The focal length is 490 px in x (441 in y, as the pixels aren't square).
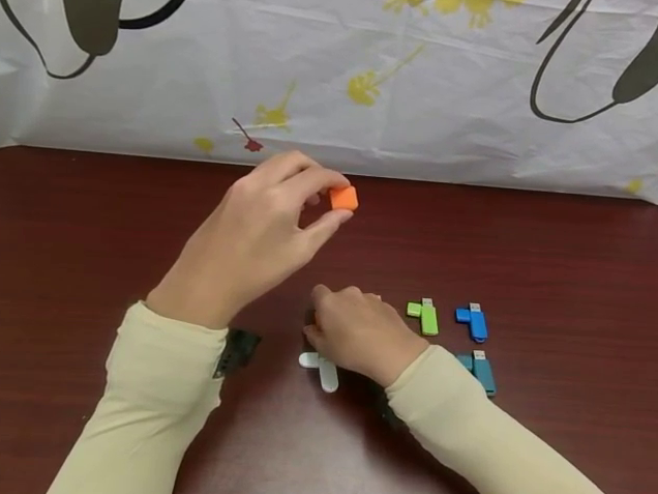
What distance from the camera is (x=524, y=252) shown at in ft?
2.055

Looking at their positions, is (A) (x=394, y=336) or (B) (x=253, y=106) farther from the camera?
(B) (x=253, y=106)

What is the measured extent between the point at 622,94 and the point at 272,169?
0.468m

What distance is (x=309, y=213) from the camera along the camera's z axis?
14.84 inches

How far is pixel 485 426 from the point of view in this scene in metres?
0.366

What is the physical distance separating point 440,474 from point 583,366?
0.209 m

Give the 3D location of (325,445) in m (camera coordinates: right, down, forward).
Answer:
(-0.002, 0.197, 0.449)

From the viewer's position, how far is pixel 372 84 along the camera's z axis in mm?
566

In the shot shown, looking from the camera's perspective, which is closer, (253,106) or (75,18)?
(75,18)

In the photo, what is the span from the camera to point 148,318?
317 mm

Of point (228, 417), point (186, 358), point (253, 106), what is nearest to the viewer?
point (186, 358)

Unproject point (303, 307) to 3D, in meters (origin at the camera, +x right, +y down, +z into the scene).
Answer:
(-0.027, 0.072, 0.540)

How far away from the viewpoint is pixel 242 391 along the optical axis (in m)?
0.478

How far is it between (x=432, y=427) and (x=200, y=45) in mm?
467

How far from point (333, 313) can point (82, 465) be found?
0.710ft

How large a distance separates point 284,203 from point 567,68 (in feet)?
1.349

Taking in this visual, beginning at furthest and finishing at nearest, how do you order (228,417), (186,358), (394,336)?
(228,417) → (394,336) → (186,358)

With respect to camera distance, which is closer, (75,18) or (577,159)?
(75,18)

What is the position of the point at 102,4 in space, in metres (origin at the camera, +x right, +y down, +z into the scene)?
(-0.216, -0.259, 0.478)

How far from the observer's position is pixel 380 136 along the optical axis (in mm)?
627

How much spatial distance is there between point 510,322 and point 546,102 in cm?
29.1

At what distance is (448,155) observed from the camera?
654 millimetres

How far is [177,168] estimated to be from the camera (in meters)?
0.698
